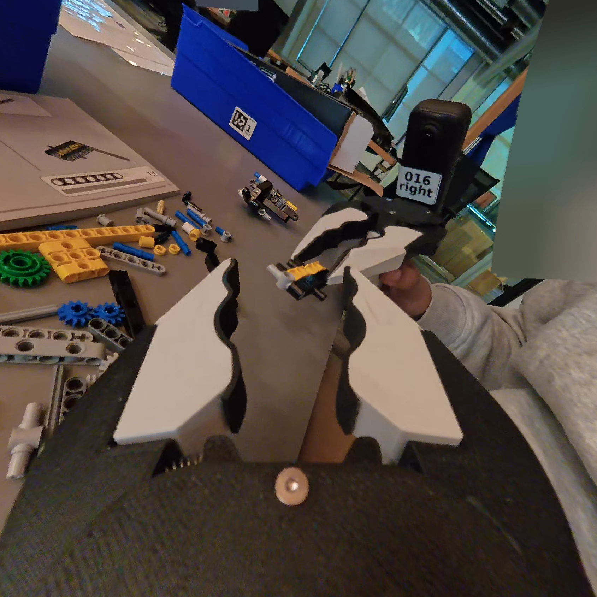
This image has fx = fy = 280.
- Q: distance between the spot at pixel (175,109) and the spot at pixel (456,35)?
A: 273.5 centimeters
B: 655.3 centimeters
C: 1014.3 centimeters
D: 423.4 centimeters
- B
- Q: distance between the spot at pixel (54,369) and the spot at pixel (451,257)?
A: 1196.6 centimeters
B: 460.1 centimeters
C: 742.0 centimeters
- B
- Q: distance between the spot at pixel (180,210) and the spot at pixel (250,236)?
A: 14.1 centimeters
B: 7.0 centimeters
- B
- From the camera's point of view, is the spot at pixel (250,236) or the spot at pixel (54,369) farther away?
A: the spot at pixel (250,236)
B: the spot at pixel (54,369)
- A
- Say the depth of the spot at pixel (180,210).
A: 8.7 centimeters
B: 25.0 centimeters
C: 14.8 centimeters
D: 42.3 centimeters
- B
